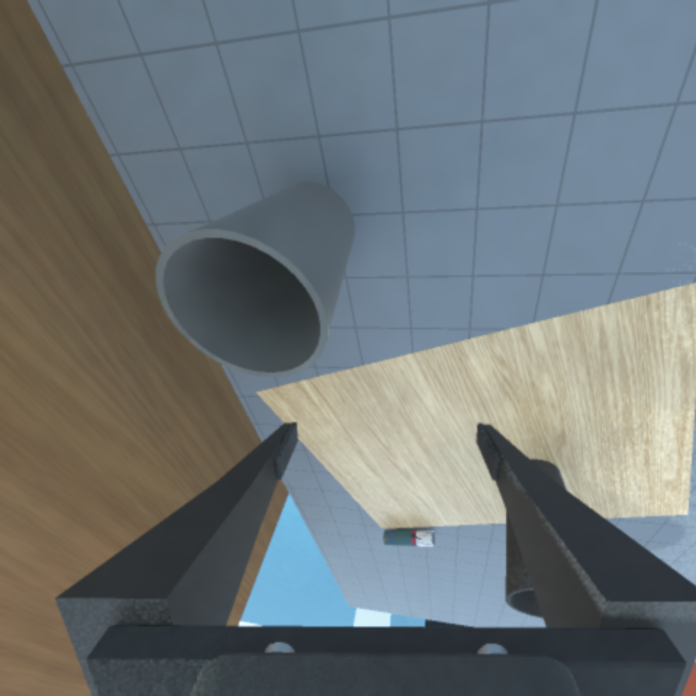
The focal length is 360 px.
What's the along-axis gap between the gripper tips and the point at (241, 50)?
7.8 centimeters or so.

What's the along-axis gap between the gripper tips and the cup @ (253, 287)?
7.0 centimeters or so.

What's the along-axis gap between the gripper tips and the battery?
23.3 centimeters or so.

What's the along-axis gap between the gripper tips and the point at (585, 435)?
14.0 centimeters or so.

